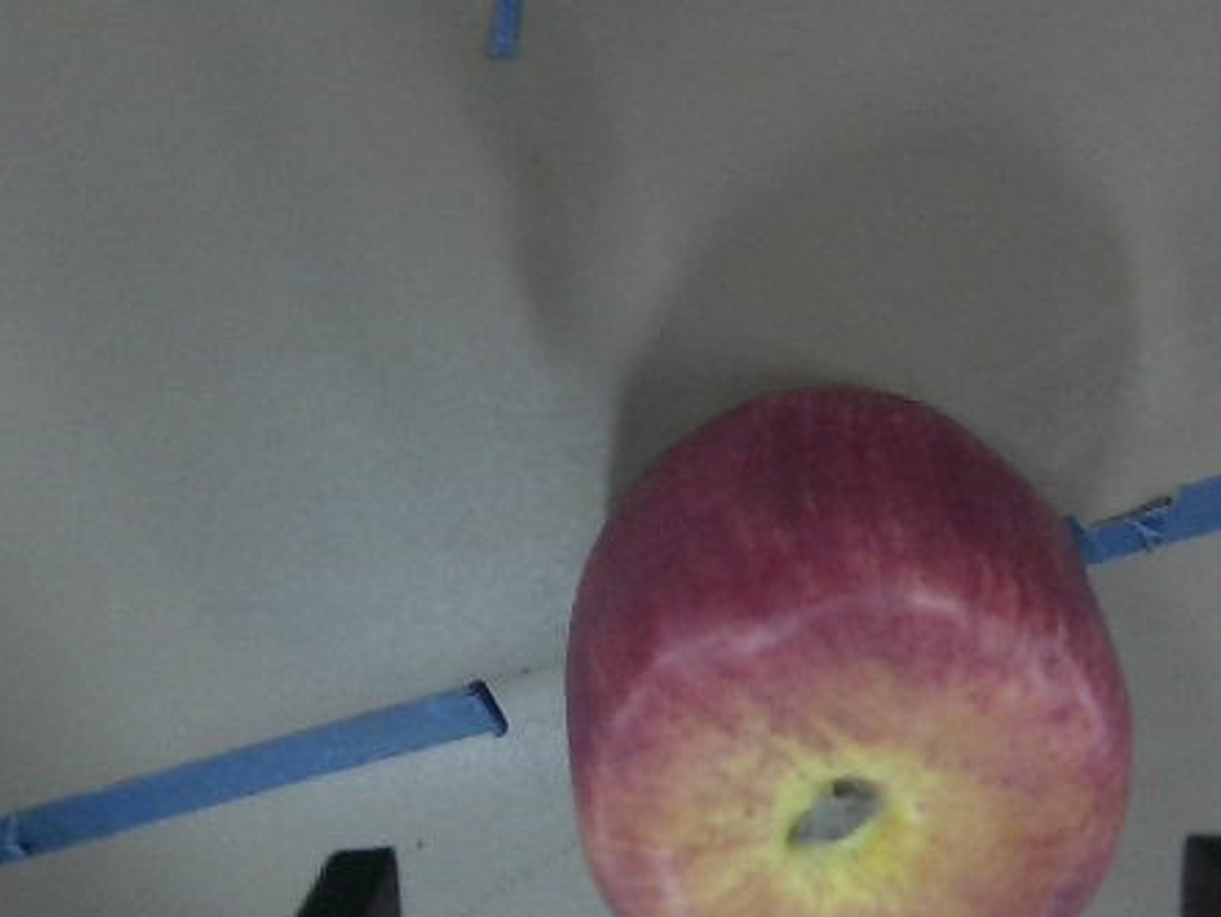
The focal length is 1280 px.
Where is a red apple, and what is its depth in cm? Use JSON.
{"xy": [852, 713], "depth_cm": 14.2}
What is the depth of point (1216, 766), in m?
0.223
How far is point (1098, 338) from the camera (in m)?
0.190
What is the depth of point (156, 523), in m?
0.201
